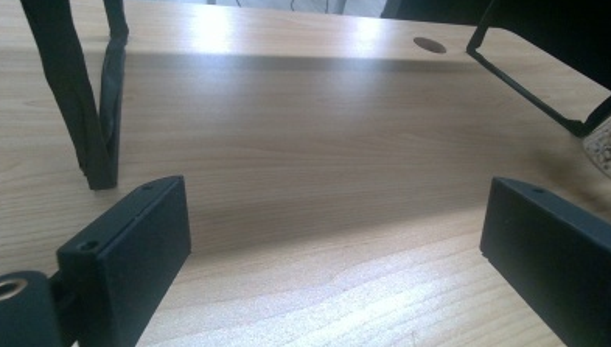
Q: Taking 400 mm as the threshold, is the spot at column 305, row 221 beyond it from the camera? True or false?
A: False.
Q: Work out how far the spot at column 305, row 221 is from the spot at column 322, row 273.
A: 35 mm.
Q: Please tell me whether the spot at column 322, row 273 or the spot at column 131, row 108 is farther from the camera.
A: The spot at column 131, row 108.
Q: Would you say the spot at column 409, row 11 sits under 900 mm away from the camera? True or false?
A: False.
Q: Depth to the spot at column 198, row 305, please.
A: 156 mm.
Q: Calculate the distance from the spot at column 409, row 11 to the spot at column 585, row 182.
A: 1382 mm.
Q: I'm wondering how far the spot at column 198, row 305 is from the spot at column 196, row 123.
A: 142 mm.
